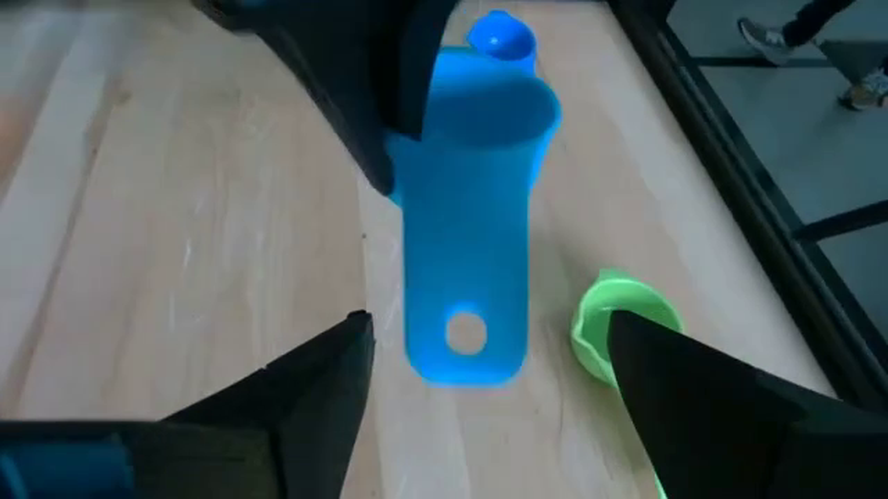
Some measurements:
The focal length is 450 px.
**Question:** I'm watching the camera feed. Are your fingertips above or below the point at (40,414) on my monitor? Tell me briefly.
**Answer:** The fingertips appear above the point at (40,414) in the picture.

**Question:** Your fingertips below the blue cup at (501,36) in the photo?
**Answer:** Yes.

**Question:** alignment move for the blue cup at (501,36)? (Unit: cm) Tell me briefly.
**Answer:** I'd say 4.2 cm to the right and 9.7 cm up.

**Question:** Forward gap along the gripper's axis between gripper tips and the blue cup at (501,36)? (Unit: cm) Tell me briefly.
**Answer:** 36.9 cm forward.

